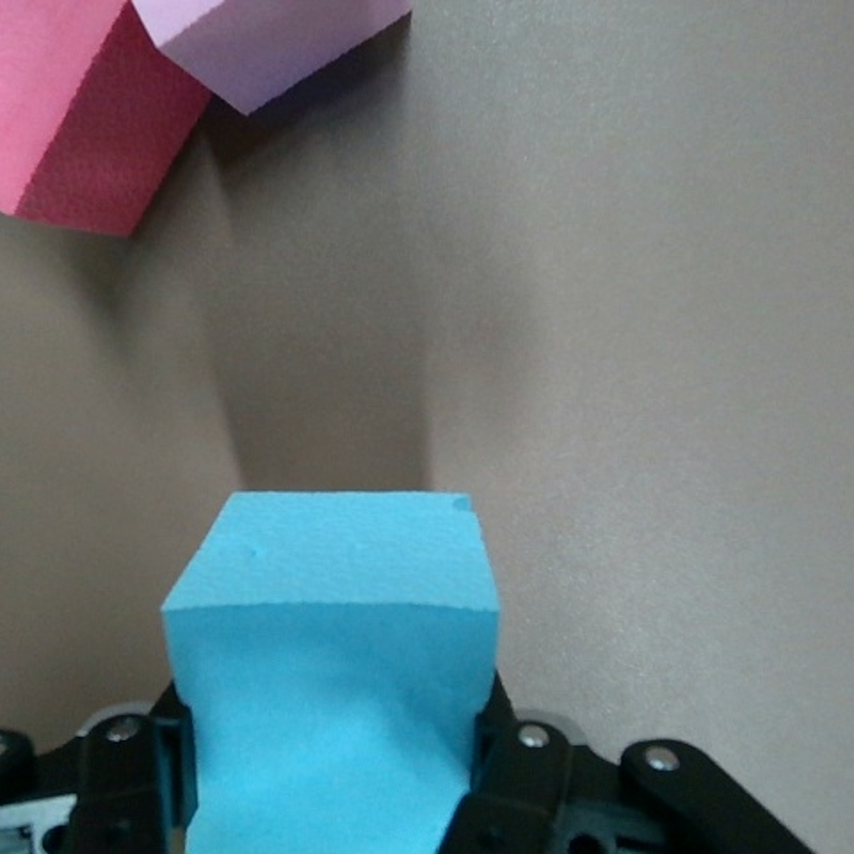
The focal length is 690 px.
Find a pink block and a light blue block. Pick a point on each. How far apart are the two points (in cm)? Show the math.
Pink block: at (48, 102), depth ≈ 16.5 cm
Light blue block: at (330, 614), depth ≈ 12.1 cm
Gap in the image plane ≈ 13.3 cm
Depth gap = 16.5 - 12.1 = 4.4 cm
Total distance = √(gap in the image plane² + depth gap²) = √(13.3² + 4.4²) = 14.0 cm
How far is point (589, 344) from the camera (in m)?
0.21
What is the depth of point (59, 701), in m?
0.27
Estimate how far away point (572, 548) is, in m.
0.23
